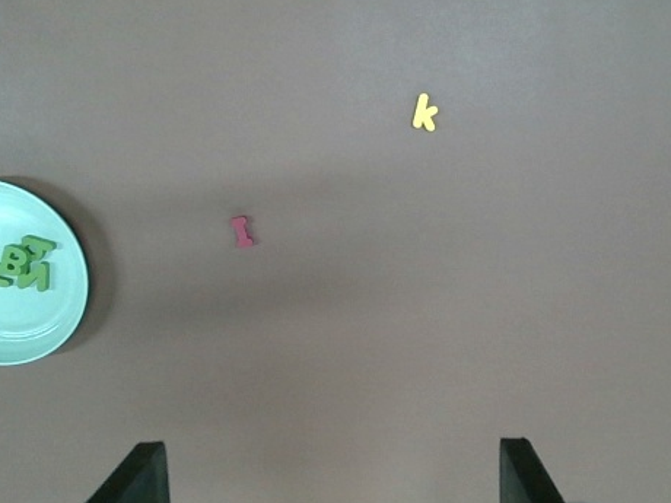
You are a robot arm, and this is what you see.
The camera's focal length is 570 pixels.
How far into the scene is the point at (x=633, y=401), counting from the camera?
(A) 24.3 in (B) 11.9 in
(A)
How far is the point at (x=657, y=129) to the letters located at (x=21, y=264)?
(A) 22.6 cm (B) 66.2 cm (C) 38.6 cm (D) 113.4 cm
(B)
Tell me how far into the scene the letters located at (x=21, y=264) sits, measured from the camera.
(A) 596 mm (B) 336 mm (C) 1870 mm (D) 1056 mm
(A)
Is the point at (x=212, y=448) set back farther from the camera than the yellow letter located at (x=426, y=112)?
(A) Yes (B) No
(A)
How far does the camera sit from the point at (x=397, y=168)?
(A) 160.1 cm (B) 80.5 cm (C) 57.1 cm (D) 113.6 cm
(C)
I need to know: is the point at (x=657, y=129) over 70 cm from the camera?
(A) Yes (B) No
(B)
